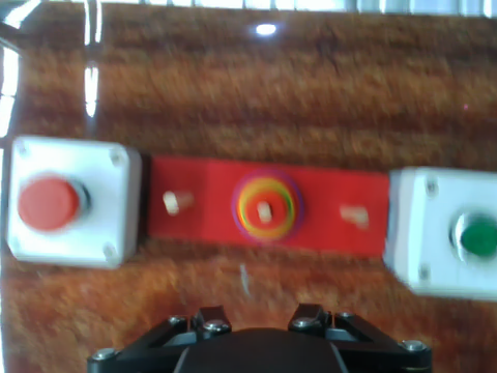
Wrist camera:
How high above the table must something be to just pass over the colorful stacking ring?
Approx. 6.7 cm
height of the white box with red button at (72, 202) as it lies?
Approx. 9.7 cm
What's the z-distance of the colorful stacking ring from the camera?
Approx. 29.5 cm
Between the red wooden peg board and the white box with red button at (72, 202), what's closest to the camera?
The white box with red button
